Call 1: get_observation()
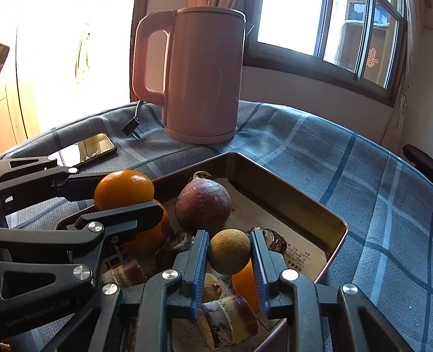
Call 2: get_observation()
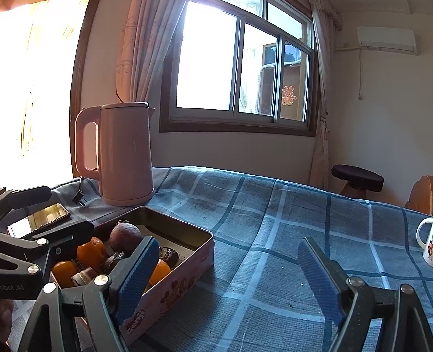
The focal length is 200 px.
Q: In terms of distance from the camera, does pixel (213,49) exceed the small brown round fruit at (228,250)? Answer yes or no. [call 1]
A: yes
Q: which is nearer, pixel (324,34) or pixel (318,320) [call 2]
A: For pixel (324,34) versus pixel (318,320), closer to the camera is pixel (318,320).
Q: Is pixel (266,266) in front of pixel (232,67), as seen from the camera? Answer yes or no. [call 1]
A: yes
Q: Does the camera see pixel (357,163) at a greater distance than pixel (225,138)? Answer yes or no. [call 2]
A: yes
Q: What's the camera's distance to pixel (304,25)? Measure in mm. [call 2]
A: Pixel (304,25) has a depth from the camera of 1841 mm.
